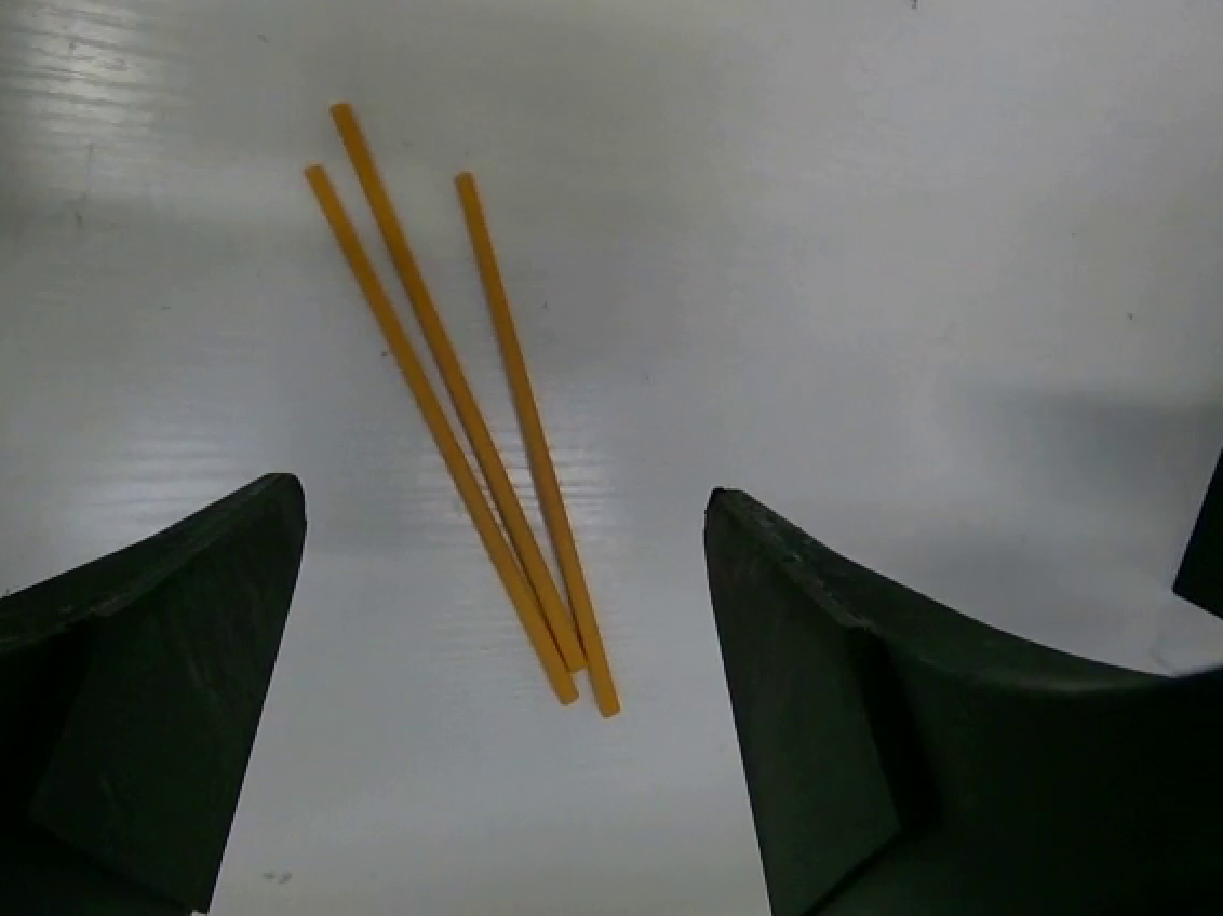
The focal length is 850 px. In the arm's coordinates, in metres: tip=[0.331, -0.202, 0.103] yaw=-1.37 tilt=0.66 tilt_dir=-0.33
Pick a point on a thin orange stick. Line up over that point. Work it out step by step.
Thin orange stick: at (526, 608)
Where the gripper would land: (392, 369)
Offset right in the image ≈ 0.038 m
Offset up in the image ≈ -0.082 m
Image right, in the arm's axes = (cos(yaw), sin(yaw)) = (cos(-1.37), sin(-1.37)) = (0.199, -0.980)
Image up, in the arm's axes = (-sin(yaw), cos(yaw)) = (0.980, 0.199)
Move = offset right × image right + offset up × image up = 0.038 × (0.199, -0.980) + (-0.082) × (0.980, 0.199) = (-0.073, -0.054) m
New position = tip + move = (0.331, -0.202) + (-0.073, -0.054) = (0.258, -0.256) m
Distance to move = √((-0.073)² + (-0.054)²) = 0.091 m
Lined up to begin with (within 0.02 m)? 0.091 ≥ 0.02, so no
